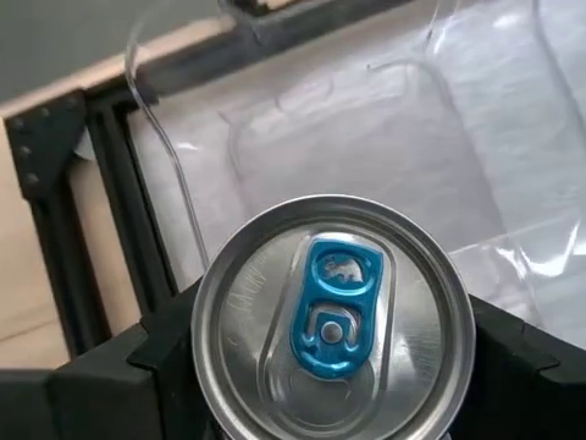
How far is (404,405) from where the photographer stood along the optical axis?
0.232 ft

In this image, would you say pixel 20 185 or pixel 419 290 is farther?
pixel 20 185

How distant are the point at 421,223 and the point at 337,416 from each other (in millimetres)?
192

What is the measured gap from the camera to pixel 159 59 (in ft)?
0.831

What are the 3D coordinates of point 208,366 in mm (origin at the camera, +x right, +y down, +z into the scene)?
(-15, 27, 71)

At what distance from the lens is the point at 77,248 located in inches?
10.08

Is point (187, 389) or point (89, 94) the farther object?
point (89, 94)

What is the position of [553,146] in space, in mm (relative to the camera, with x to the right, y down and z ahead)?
(159, -45, 241)

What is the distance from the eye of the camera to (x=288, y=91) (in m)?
0.264

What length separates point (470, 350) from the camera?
72 millimetres

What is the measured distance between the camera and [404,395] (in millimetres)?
71

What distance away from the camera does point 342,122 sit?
0.258 meters

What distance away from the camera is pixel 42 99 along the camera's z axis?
26.5 cm

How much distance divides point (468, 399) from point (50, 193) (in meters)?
0.270

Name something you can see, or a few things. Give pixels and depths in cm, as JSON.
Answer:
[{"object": "blue-tabbed can", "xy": [331, 320], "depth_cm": 7.3}]

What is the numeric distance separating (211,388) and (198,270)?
7.74 inches

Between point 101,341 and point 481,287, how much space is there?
0.238 metres
